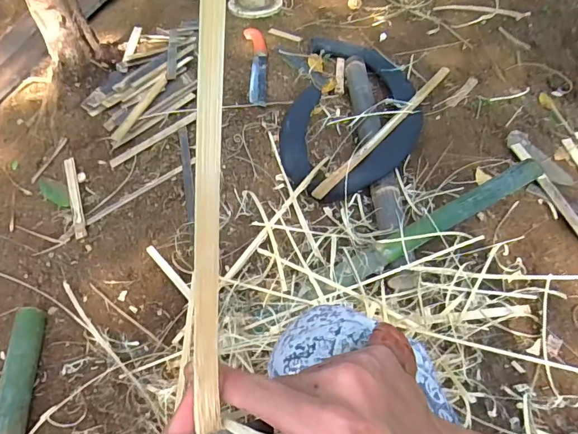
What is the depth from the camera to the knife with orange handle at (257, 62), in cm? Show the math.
Opposite edges: (253, 27), (260, 106)
Real size parallel to the image plane ≈ 24.1 cm
Apparent size = √((260 - 253)² + (106 - 27)²) = 79 px
Focal length ≈ 430 px
Depth = focal length × real size / apparent size = 430 × 24.1 / 79 = 131.2 cm
